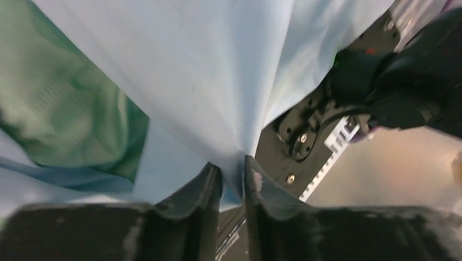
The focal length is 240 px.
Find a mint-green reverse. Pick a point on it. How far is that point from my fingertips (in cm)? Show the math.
Where the fingertips would meet: pixel (231, 160), depth ≈ 14.9 cm
Mint-green reverse: pixel (65, 109), depth ≈ 16.3 cm
Ahead = object depth − fingertip depth = 16.3 − 14.9 = 1.4 cm
Right of the fingertips ≈ -11.6 cm
Down from the fingertips ≈ -3.4 cm
Total distance = √(ahead² + right² + down²) = √(1.4² + (-11.6)² + (-3.4)²) = 12.2 cm
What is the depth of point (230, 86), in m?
0.183
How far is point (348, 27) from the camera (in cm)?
25.3
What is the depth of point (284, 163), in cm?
28.1
